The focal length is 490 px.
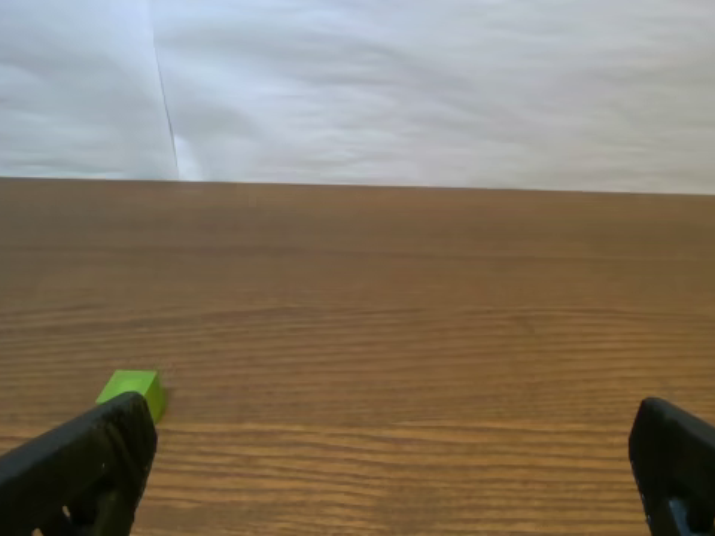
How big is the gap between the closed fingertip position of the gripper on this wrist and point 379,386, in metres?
0.249

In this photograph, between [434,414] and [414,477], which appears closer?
[414,477]

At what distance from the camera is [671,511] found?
8.2 cm

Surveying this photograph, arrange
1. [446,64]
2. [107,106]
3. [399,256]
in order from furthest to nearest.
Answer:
[107,106] > [446,64] > [399,256]

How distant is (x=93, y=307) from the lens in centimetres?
41.8

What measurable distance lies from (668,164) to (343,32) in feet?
1.490

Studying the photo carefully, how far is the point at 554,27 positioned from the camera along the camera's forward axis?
53.5cm

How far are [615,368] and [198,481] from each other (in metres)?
0.298

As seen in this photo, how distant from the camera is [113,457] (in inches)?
3.44

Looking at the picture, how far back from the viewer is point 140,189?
2.031ft

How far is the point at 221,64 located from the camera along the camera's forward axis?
56.9 cm

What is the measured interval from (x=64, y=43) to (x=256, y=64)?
0.210 m

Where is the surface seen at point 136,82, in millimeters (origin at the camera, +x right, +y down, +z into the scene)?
(-256, -216, 584)

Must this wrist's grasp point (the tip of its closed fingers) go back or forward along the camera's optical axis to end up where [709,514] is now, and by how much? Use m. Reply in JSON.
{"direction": "back", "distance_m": 0.027}

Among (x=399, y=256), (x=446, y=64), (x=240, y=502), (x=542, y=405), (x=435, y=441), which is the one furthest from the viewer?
(x=446, y=64)

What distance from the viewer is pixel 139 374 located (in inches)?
12.48

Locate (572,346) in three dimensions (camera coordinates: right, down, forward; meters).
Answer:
(0.171, 0.062, 0.376)

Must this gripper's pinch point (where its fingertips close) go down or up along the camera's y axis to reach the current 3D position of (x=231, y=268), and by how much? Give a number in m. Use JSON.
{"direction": "up", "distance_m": 0.031}

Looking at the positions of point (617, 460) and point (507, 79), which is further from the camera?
point (507, 79)

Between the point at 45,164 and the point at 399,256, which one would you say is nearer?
the point at 399,256

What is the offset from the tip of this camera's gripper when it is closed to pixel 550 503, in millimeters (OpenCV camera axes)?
(100, 100, 163)

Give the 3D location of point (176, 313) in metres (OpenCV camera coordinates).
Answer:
(-0.149, 0.038, 0.412)

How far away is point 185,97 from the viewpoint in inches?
23.29

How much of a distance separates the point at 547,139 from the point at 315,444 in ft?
1.611

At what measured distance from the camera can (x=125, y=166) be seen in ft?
2.105

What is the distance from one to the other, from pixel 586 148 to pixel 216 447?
0.560 metres

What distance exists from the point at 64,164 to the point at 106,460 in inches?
26.27
